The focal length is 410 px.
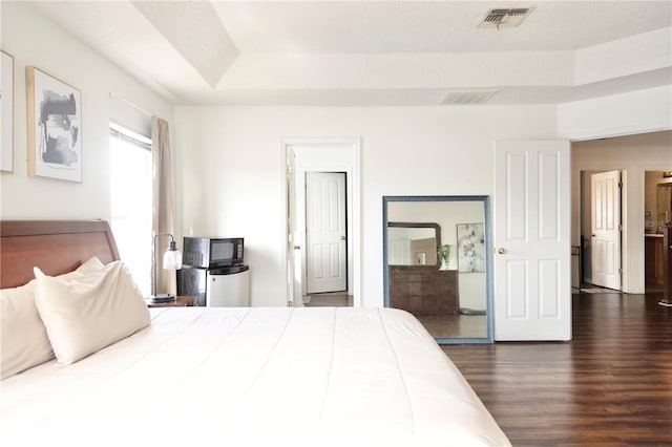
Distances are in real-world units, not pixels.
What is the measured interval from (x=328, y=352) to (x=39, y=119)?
1.93m

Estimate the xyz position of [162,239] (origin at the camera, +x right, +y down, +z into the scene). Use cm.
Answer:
(-149, 14, 350)

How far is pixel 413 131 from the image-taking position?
13.6ft

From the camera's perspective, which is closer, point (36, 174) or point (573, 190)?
point (36, 174)

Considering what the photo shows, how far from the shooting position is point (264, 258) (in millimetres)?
4129

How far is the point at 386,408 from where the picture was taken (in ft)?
3.83

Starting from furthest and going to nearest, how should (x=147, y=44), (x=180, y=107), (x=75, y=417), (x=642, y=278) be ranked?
(x=642, y=278), (x=180, y=107), (x=147, y=44), (x=75, y=417)

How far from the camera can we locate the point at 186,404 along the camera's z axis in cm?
120

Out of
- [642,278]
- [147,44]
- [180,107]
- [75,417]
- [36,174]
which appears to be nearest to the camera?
[75,417]

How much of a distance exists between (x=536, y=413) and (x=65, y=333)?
8.60ft

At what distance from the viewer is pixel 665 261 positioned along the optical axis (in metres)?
5.96

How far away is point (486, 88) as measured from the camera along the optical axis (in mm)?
3596

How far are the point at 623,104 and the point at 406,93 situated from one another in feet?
6.62

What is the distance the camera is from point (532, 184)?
4109 mm

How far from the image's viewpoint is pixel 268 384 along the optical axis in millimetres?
1345

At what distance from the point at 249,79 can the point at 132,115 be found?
995 millimetres

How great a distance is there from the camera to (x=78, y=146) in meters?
2.49

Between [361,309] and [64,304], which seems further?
[361,309]

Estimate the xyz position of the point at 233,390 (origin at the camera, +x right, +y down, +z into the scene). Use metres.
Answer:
(-0.33, 0.53, 1.30)

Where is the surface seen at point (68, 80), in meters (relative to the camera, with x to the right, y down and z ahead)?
(-1.61, -0.86, 2.46)

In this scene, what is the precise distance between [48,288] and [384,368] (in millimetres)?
1392

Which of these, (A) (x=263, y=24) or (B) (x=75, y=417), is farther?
(A) (x=263, y=24)

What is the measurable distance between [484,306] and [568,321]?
82cm
